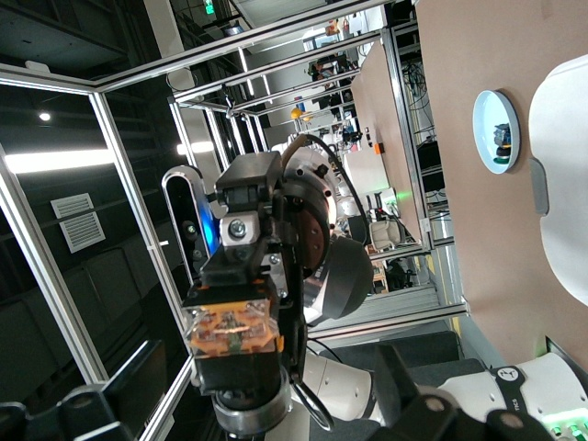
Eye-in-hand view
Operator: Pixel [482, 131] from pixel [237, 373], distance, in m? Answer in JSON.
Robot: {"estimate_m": 0.853}
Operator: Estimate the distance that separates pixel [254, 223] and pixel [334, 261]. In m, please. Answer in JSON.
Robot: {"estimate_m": 0.240}
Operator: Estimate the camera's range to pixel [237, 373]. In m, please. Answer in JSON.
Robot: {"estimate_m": 0.145}
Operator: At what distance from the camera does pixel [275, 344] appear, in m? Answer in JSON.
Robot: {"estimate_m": 0.146}
